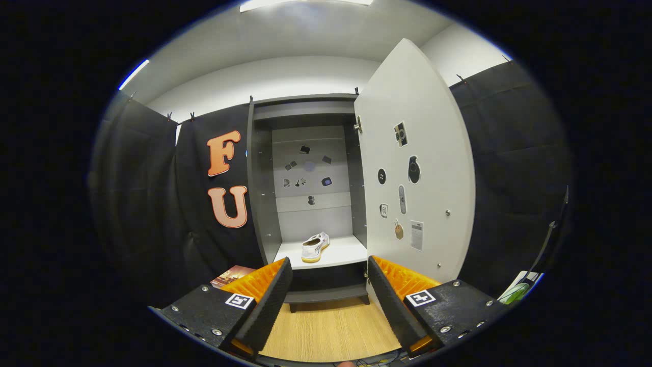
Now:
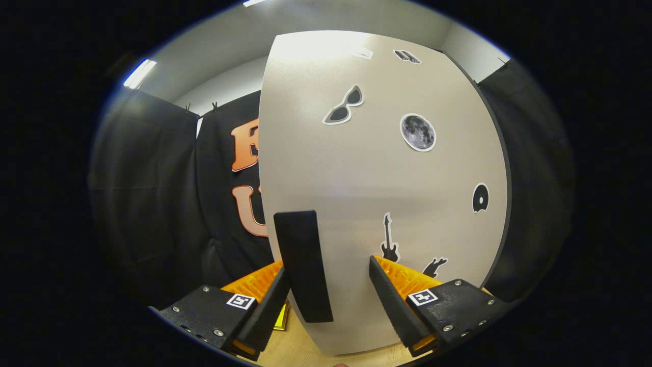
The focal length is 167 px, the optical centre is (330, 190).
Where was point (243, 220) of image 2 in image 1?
[217, 215]
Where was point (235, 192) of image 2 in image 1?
[210, 193]
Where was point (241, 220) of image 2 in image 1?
[215, 215]
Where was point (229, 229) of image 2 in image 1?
[204, 223]
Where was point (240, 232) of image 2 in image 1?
[214, 225]
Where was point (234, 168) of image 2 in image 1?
[210, 173]
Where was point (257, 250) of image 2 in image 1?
[229, 240]
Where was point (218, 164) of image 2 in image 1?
[194, 169]
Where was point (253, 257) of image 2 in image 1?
[225, 246]
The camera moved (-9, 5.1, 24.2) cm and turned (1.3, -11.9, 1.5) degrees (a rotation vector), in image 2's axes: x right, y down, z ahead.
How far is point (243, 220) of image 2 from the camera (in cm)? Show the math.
In image 1: (217, 215)
Lens distortion: too large to triangulate
Depth by eye ≈ 75.8 cm
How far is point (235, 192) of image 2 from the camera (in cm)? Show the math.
In image 1: (210, 193)
Lens distortion: too large to triangulate
Depth by eye ≈ 76.6 cm
